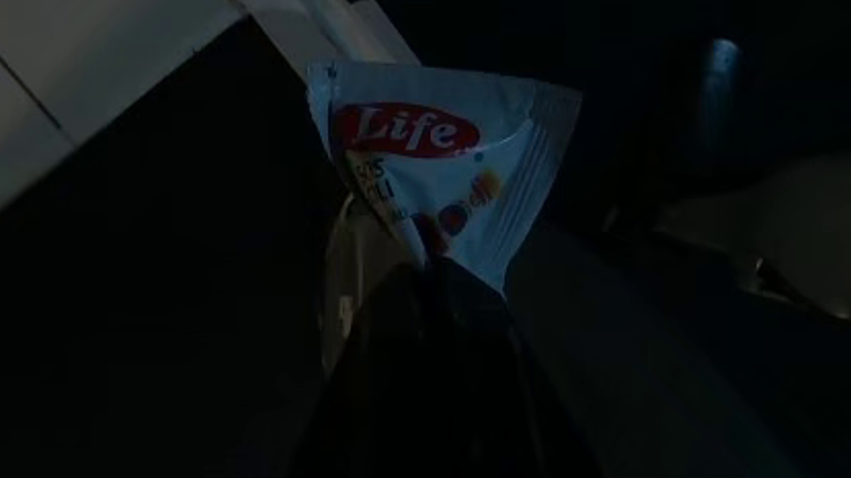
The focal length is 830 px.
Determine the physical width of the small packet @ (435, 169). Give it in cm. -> 3.9 cm.
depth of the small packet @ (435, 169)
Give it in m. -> 0.118 m.
